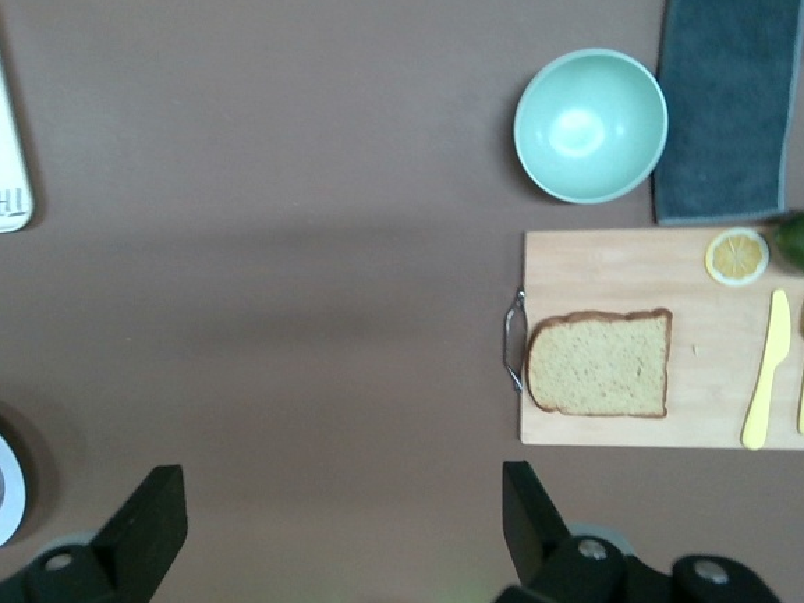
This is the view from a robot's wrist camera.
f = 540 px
Query: Given a 30 cm finger opening, is the slice narrow enough?
Result: yes
Query: hey, quick one: which side does the slice need to scoot toward to be centred horizontally in the picture?
Result: left
Query: Measured from the camera's view, what's the offset of the chopping board at (620, 269) from the slice at (595, 364) in left/right, up/down and forward/back? Report lengths in centimetres. Count right and down and forward as positive.
Result: +2.3, -9.7, -0.6
